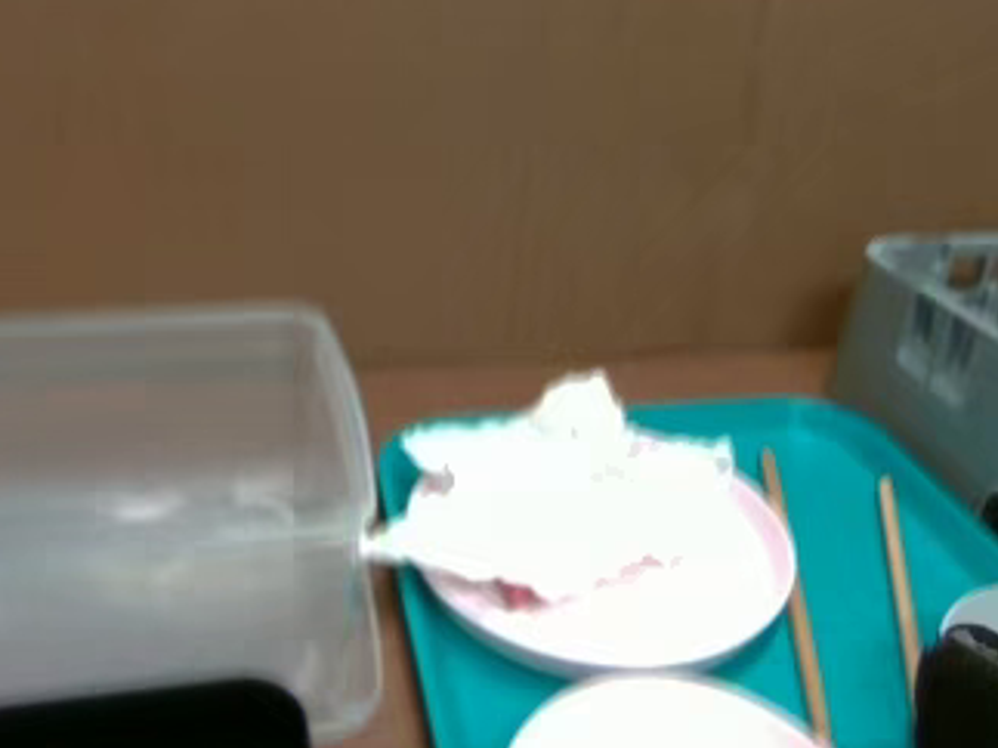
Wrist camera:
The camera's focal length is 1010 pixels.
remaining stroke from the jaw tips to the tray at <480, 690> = 0.237 m
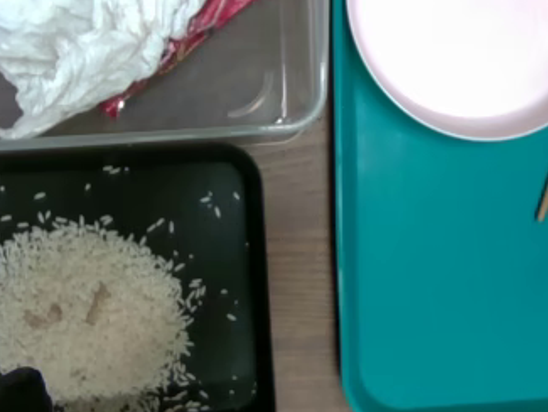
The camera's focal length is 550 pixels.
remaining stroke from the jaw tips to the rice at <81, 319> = 0.212 m
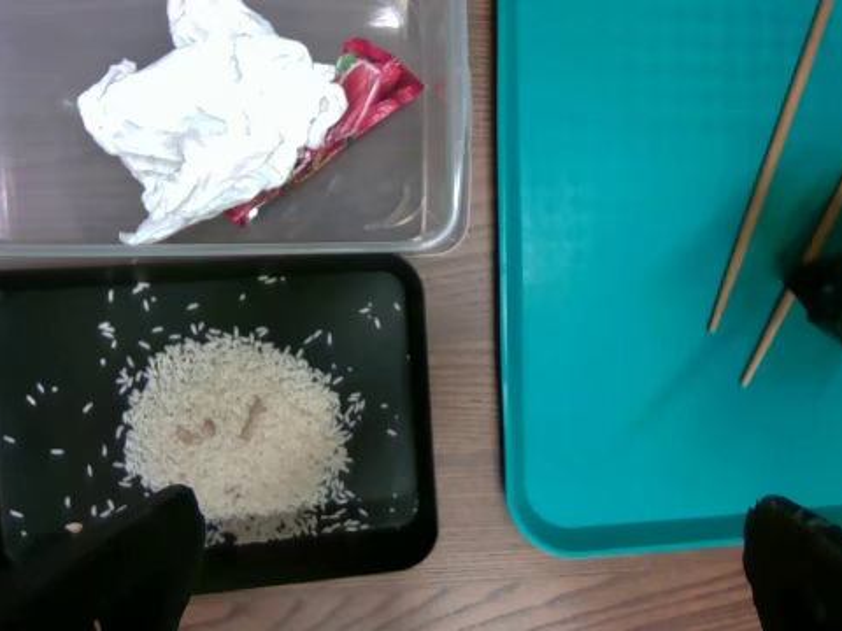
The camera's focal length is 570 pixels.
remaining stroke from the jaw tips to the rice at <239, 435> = 0.212 m
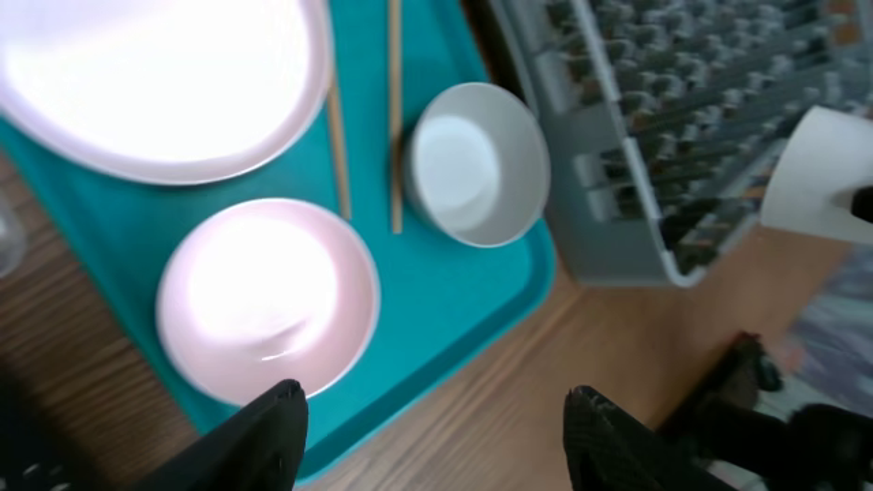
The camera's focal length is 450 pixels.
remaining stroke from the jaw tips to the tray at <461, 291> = 0.245 m
